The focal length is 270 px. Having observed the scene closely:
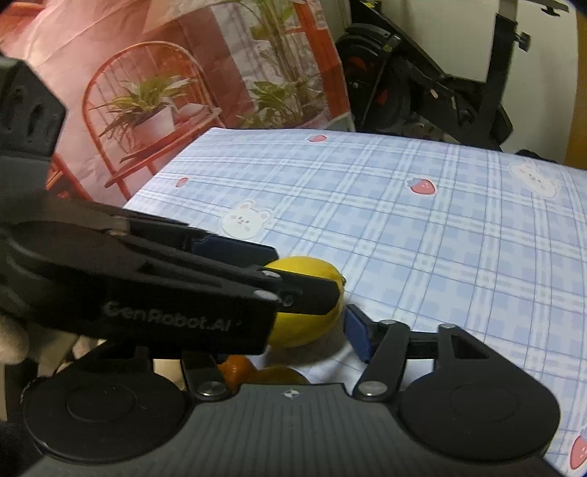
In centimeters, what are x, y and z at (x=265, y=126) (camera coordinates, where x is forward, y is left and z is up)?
(91.4, 9.0, 41.2)

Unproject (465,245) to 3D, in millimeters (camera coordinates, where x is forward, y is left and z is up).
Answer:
(181, -137, -3)

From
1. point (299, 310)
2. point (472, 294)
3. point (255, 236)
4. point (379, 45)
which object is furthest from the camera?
point (379, 45)

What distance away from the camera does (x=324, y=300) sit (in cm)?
13.0

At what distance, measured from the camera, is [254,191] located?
317 mm

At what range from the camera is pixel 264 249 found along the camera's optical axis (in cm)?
17.9

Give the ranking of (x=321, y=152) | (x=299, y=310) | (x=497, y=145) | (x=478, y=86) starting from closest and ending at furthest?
(x=299, y=310)
(x=321, y=152)
(x=478, y=86)
(x=497, y=145)

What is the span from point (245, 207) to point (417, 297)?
8.04 inches

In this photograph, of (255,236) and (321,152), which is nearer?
(255,236)

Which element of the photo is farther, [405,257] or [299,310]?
[405,257]

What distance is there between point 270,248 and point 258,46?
85.5cm

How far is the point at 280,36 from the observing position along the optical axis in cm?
73.6

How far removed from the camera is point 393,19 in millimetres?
858

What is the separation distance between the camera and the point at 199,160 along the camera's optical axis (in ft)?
1.46

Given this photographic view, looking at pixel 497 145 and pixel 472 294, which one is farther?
pixel 497 145

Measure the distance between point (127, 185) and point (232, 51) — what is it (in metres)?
0.56

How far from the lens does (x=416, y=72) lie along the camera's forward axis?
0.55 m

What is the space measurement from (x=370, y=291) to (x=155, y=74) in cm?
83.6

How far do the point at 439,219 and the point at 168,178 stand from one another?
0.42 metres

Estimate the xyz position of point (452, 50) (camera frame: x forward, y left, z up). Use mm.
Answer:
(744, -651, 766)

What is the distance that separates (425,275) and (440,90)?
61.4 centimetres

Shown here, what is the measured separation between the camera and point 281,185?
309 millimetres

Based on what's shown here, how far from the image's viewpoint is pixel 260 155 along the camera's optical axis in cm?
37.6
